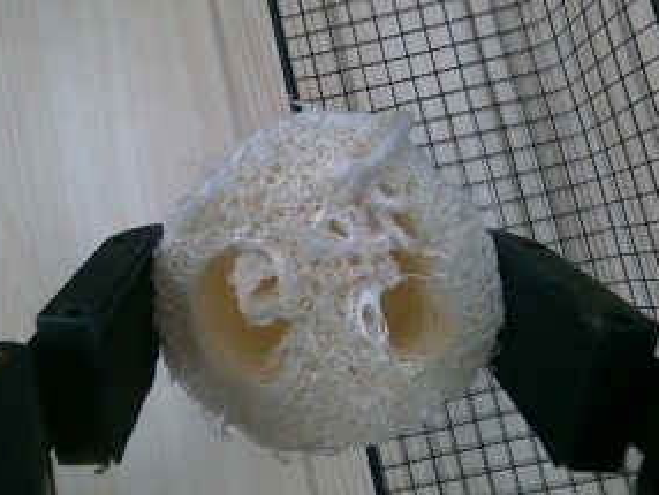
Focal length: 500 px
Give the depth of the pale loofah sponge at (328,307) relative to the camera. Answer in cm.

The depth is 7 centimeters.

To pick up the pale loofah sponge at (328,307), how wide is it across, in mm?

About 51 millimeters across.

